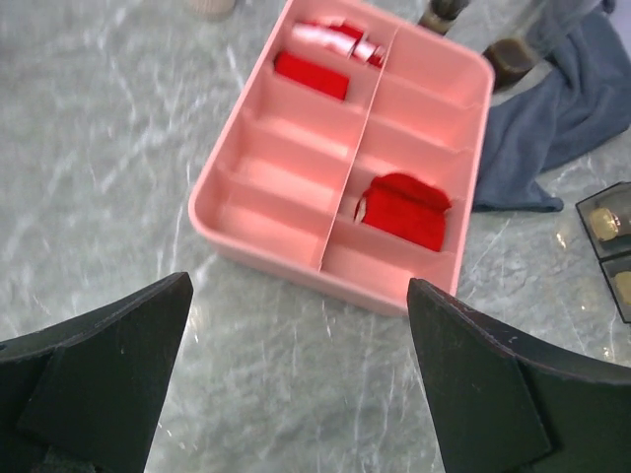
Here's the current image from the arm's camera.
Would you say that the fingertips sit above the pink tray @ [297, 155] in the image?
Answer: no
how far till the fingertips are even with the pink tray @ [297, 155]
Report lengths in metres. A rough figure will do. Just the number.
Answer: 0.23
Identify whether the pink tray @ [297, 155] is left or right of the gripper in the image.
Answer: left
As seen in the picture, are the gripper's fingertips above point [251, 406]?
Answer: yes
